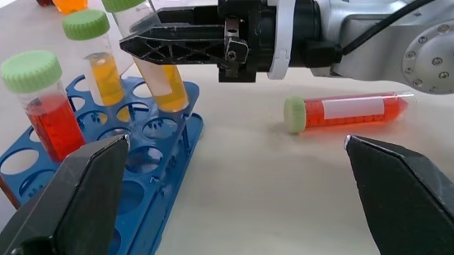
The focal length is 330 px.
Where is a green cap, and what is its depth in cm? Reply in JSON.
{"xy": [31, 71], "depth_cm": 20.0}
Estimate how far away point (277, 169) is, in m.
0.28
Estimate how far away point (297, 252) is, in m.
0.22
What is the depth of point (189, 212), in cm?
25.5
